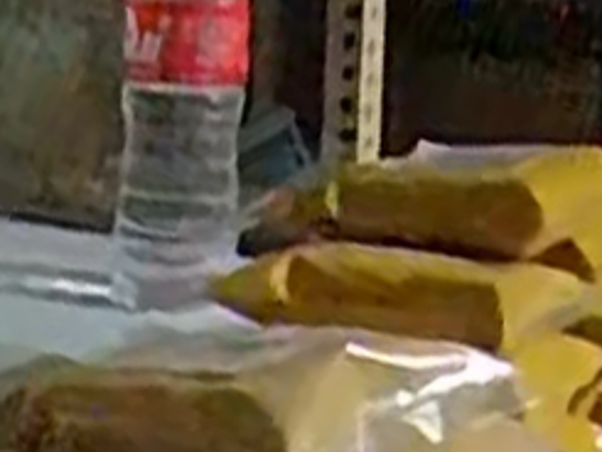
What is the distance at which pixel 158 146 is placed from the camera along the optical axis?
899mm

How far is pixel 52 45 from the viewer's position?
1.18 metres

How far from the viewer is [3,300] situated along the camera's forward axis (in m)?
0.93

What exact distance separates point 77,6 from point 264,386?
709mm

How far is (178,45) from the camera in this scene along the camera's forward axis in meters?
0.90

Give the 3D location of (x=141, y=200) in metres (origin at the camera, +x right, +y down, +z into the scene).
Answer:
(-0.084, -0.014, 0.917)

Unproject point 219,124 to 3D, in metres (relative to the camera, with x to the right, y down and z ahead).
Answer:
(-0.042, -0.053, 0.903)

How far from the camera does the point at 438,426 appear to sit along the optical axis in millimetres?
524

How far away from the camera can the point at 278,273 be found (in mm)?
640

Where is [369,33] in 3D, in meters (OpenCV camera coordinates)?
(0.041, -0.115, 1.039)

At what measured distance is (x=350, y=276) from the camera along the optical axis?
64.3 centimetres

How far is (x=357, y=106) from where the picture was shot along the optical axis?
42.45 inches

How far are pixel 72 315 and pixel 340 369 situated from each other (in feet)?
1.45

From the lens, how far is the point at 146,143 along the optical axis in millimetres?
903
